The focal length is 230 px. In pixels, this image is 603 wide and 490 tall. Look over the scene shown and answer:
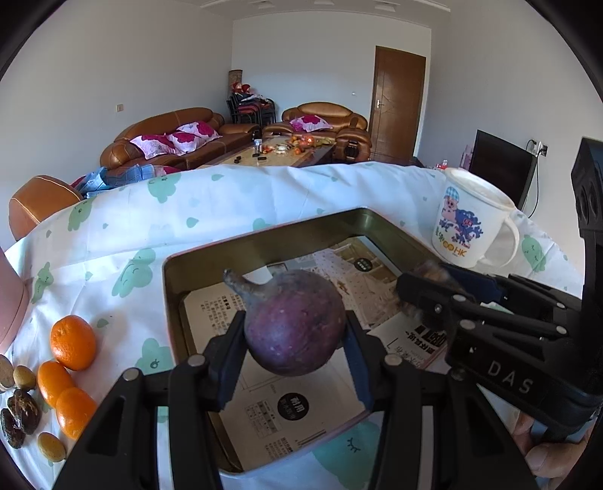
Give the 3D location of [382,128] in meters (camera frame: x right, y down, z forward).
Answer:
(1.565, -2.301, 3.431)

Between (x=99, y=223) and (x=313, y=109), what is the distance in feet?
12.418

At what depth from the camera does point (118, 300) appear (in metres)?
0.172

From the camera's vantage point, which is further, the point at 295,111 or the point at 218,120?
the point at 295,111

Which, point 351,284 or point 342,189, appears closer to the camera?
point 351,284

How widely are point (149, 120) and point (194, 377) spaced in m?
2.982

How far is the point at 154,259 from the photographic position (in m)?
0.211

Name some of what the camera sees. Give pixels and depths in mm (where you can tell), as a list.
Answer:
- tin (178, 300)
- round purple fruit (296, 320): 85 mm

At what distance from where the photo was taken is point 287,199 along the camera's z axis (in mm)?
252

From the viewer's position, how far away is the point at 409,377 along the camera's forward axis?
6.4cm

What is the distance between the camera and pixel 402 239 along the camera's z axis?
0.649 feet

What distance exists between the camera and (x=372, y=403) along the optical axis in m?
0.062

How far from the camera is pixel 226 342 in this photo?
0.086 metres

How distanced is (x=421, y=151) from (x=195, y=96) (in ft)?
12.700

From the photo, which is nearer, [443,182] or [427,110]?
[443,182]

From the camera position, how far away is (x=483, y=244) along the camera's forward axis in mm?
199

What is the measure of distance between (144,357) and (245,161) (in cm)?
156.9

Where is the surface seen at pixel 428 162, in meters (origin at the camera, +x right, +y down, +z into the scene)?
(2.158, -1.547, 3.047)
